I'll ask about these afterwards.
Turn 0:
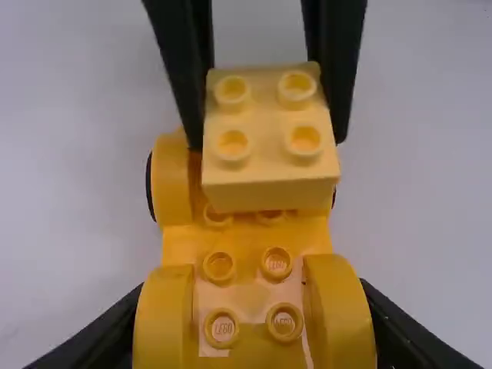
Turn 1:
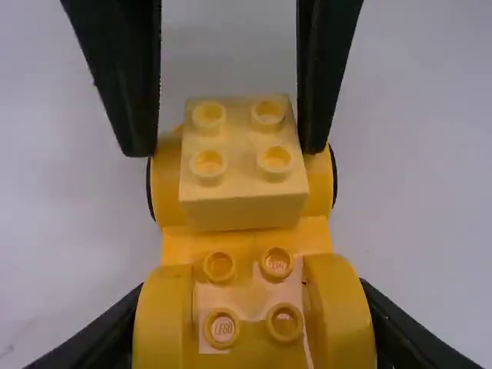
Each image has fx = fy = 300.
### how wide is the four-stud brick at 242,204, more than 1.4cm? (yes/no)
Yes.

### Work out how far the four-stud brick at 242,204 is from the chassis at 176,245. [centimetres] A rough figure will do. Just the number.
3

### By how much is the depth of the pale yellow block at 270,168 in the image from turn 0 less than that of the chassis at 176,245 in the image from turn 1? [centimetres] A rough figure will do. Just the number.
2

